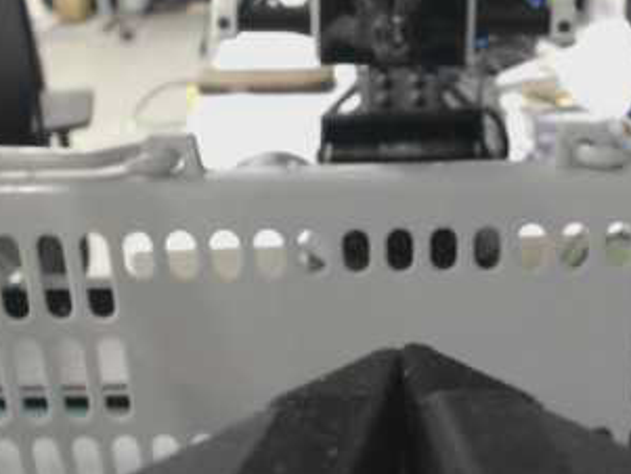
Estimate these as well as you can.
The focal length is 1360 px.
Seen from the camera, the spot at (340, 336) lies at a depth of 40.8 centimetres.
From the lens, the spot at (579, 307) is about 40.0 centimetres away.
From the camera's viewpoint, the closer of the spot at (514, 470) and the spot at (525, 208) is the spot at (514, 470).
The spot at (625, 204) lies at roughly 39.5 centimetres from the camera.
As the crow flies, the spot at (579, 307) to the spot at (40, 233) is 16.1 centimetres.
Along the camera's viewing axis, the spot at (40, 233) is 41.0 centimetres out.
